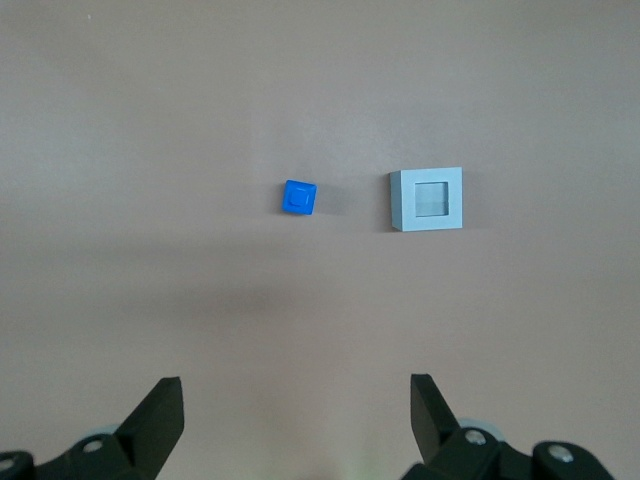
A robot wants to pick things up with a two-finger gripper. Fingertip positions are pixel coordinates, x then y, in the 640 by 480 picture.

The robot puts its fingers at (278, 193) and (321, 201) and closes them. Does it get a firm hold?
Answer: Yes

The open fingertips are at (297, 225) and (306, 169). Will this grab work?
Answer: Yes

